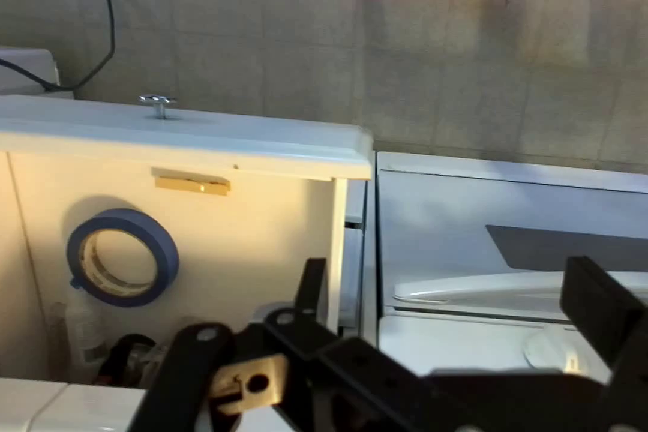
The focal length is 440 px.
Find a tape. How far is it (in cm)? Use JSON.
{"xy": [125, 294], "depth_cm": 48.1}
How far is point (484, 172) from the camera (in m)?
0.998
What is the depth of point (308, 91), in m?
1.144
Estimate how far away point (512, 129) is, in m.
1.162
